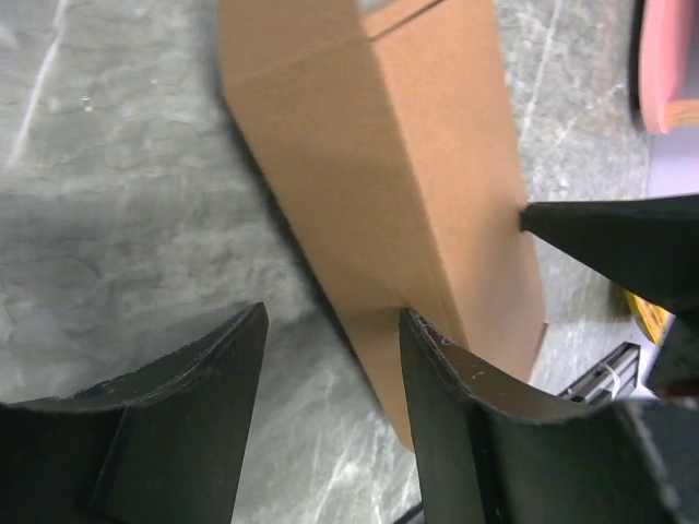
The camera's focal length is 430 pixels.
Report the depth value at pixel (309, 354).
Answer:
18.3 cm or so.
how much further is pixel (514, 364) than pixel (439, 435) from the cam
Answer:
That's about 11.1 cm.
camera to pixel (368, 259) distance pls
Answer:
14.7 cm.
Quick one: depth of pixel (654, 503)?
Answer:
The depth is 3.1 cm.
